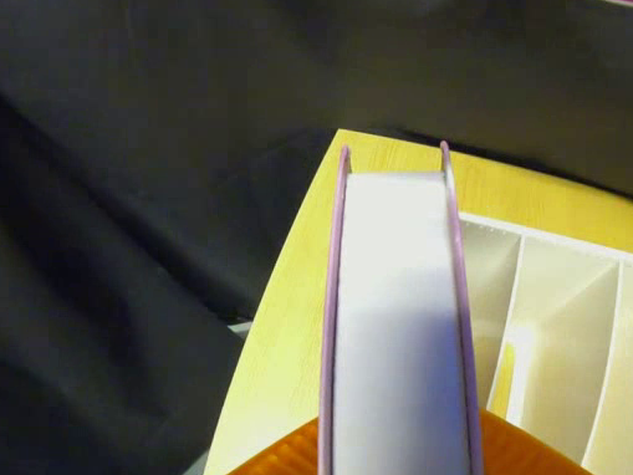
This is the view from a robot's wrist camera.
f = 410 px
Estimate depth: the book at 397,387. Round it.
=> 9 centimetres
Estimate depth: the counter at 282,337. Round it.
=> 37 centimetres
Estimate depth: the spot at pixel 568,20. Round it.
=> 23 centimetres
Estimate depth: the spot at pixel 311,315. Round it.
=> 38 centimetres
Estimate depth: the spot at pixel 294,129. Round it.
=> 45 centimetres
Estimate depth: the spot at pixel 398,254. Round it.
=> 12 centimetres
